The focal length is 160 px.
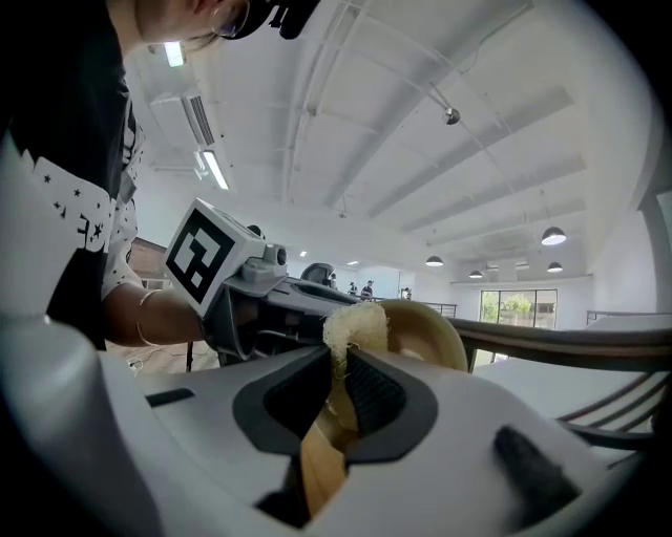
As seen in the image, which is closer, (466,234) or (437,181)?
(437,181)

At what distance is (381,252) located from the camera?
5796 millimetres

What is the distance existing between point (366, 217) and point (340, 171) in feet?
7.746

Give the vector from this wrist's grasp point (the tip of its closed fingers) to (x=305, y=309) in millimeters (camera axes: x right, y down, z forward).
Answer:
(-20, -20, 14)

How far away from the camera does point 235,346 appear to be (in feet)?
0.339

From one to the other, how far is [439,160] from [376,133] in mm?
1480

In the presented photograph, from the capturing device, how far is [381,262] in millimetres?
5817

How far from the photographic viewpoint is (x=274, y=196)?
4374mm

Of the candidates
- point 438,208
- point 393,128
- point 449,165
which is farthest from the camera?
point 438,208

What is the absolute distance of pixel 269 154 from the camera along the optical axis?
2.758 meters

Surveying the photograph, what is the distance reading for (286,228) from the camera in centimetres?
505.9

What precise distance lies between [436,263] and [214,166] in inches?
230.63

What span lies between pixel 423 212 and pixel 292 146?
13.567ft

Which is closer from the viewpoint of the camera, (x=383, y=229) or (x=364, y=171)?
(x=364, y=171)

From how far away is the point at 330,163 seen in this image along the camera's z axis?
3144 millimetres

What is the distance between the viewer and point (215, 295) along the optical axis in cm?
9.8

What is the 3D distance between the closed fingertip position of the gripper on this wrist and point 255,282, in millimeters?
74

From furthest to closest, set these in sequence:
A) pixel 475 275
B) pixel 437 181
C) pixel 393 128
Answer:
pixel 475 275, pixel 437 181, pixel 393 128

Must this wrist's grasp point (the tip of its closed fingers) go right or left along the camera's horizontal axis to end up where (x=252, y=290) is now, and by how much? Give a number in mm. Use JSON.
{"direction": "left", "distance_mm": 57}

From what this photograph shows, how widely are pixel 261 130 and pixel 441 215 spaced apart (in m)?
5.057

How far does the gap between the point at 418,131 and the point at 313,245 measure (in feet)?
14.268

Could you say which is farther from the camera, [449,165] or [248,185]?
[248,185]

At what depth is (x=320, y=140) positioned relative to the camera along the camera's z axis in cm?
251.3

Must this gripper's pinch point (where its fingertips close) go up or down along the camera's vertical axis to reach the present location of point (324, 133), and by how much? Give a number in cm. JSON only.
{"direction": "up", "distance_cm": 249.3}

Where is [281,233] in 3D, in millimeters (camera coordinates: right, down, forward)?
(-1939, -1170, 5084)

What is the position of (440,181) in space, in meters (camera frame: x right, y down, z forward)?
(2.375, -2.039, 3.110)

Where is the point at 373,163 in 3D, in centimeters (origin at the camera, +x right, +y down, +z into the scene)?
(68.0, -213.9, 284.7)
